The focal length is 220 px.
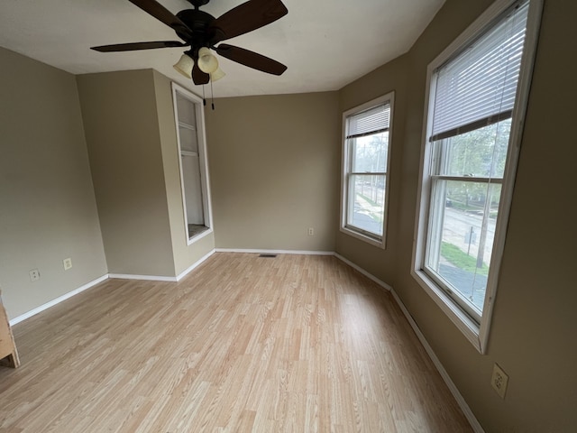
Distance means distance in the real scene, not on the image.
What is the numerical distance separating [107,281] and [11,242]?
1.06m

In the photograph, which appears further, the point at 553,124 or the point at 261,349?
the point at 261,349

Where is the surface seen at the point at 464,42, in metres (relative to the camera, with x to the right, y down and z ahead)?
(1.06, -1.04, 1.34)

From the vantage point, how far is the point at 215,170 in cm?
365

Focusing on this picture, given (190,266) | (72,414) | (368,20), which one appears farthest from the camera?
(190,266)

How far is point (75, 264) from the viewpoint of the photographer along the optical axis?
261cm

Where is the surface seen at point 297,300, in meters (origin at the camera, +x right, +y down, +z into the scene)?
(0.09, 0.91, 2.41)

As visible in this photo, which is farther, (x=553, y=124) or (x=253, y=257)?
(x=253, y=257)

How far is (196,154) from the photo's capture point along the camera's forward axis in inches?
138

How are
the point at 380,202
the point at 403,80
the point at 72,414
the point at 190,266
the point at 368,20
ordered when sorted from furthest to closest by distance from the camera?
the point at 190,266, the point at 380,202, the point at 403,80, the point at 368,20, the point at 72,414

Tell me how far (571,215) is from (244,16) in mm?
1657

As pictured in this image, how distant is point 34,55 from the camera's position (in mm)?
2104

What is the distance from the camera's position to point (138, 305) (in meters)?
2.36

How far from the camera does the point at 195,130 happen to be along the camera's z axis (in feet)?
11.5

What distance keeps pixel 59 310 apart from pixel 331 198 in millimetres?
3499

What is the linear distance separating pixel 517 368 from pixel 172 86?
3.73 m

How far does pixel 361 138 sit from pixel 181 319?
9.64 ft

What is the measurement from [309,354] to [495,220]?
4.82ft

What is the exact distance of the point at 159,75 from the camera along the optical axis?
2.52 m

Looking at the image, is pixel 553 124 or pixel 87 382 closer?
pixel 553 124

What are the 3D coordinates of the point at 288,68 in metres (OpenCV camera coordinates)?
(-0.01, -1.65, 2.48)

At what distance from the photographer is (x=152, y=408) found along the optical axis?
4.30 feet

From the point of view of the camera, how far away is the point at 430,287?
1691mm
